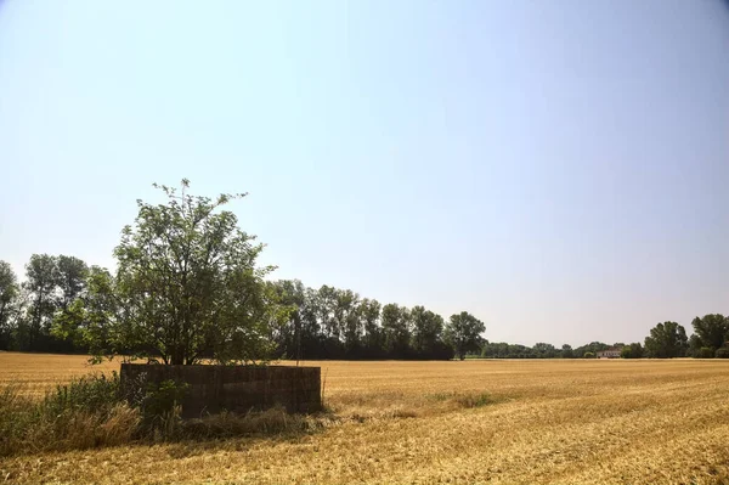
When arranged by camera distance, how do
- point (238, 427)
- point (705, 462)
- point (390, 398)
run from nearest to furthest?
point (705, 462) < point (238, 427) < point (390, 398)

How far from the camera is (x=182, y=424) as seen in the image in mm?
11633

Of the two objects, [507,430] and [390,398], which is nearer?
[507,430]

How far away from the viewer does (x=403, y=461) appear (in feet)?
30.6

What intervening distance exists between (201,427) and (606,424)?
38.9 ft

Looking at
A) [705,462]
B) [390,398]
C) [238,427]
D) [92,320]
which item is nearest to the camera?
[705,462]

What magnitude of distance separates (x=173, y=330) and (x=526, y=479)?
11.4 m

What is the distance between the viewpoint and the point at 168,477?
26.1ft

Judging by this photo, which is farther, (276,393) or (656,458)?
(276,393)

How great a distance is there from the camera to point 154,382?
12180mm

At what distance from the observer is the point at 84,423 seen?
32.8 ft

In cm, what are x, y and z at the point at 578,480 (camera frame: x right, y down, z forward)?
(376, 418, 793)

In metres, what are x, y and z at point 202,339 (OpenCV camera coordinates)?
(-5.39, 3.23, 15.02)

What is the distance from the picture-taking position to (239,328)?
15320 millimetres

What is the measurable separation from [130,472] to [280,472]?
2681 mm

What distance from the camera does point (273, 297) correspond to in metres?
16.7

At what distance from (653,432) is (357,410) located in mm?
9044

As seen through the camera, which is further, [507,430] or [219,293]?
[219,293]

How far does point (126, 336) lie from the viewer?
1438 cm

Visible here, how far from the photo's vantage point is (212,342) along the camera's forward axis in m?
15.0

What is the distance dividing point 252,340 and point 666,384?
29.1m

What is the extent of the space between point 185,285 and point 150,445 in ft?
18.5

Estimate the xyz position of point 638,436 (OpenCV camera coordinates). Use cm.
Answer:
(717, 509, 1184)
